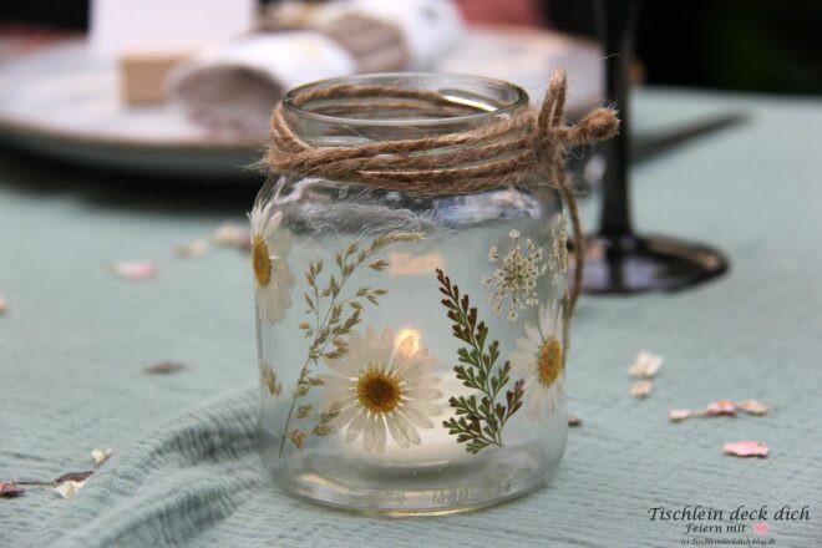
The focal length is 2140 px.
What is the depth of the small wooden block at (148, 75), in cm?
86.8
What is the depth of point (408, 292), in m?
0.514
